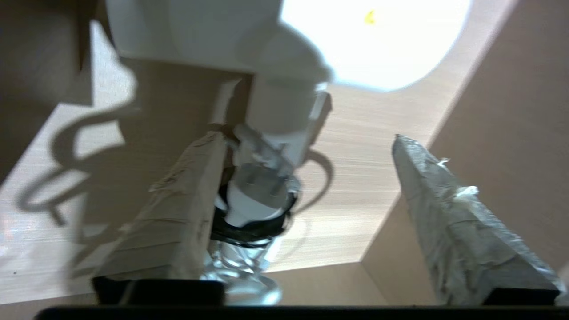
Q1. How much distance separates the camera from the point at (166, 250)?
A1. The depth is 75 mm.

Q2. Tell me which of the point at (192, 117) and the point at (398, 219) is more distant from the lens.
A2. The point at (398, 219) is more distant.

Q3. How distant is the point at (93, 233) from the point at (535, 67)?
A3. Around 312 mm, point to point.

Q4. Relative to the camera, is the point at (299, 258) nearer than the point at (535, 67)?
A4. Nope.

Q5. distance from camera to the point at (93, 233)?
A5. Close to 188 mm.

Q6. Find the real distance, not the image one, between the point at (486, 168) and the point at (192, 117).
A6. Approximately 208 mm.

